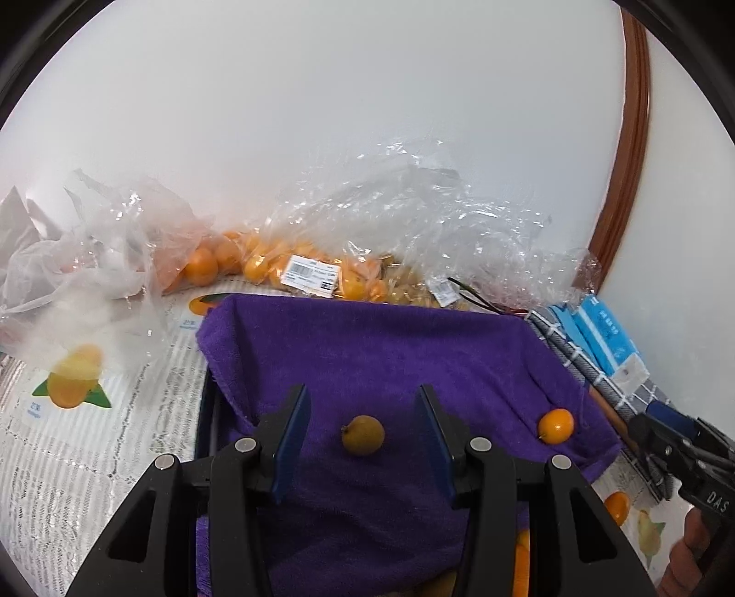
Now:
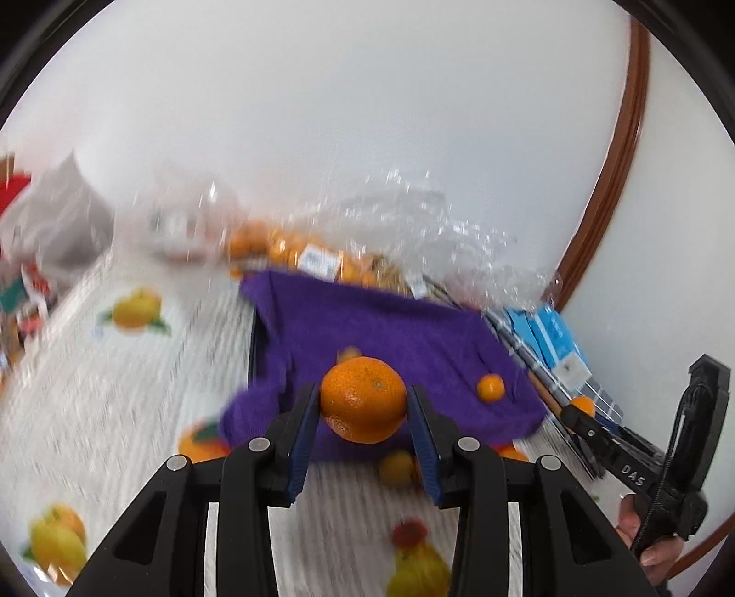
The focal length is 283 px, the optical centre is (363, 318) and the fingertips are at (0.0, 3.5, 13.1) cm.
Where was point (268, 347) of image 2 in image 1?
[234, 422]
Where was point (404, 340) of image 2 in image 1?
[437, 375]
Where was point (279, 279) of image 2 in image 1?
[249, 311]
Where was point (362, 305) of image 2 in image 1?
[373, 330]
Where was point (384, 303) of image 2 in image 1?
[403, 322]
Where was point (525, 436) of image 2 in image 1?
[596, 477]
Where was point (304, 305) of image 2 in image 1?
[288, 343]
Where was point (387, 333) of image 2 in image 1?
[413, 368]
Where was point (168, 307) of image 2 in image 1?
[111, 365]
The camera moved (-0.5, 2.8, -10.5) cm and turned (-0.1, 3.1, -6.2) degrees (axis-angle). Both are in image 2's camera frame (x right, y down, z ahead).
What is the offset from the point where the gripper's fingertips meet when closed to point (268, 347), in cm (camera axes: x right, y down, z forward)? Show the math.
In image 1: (234, 422)
Lens distortion: too large to triangulate
Estimated depth ≈ 24.7 cm
Right of the camera ≈ -8.7 cm
Down from the camera ≈ 2.7 cm
Offset = (right, down, depth) - fingertips = (-8.7, 2.7, 24.7) - (0.0, 3.5, 13.1) = (-8.7, -0.8, 11.6) cm
Between the fingers? no
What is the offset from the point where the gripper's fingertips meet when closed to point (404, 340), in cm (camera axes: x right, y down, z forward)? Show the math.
In image 1: (437, 375)
Lens distortion: small
Without the rotation = (437, 375) rotated by (0.1, -3.1, 6.2) degrees = (414, 381)
Parallax in y = 381 - 340 = 41 px
Pixels from centre = 381 - 318 = 63 px
Depth = (focal length · move down - pixels from centre · move ahead) / parallax = (283 · 2.8 - 63 · (-10.5)) / 41 = (792.4 - (-661.5)) / 41 = 1453.9 / 41 = 35.5 cm
Right of the camera = (x - centre x) · depth / focal length = (404 - 363) · 35.5 / 283 = 5.1 cm
Down from the camera = (y - centre y) · depth / focal length = (340 - 318) · 35.5 / 283 = 2.8 cm
Offset = (right, down, depth) - fingertips = (5.1, 2.8, 35.5) - (0.0, 3.5, 13.1) = (5.1, -0.7, 22.4) cm
Between the fingers? no
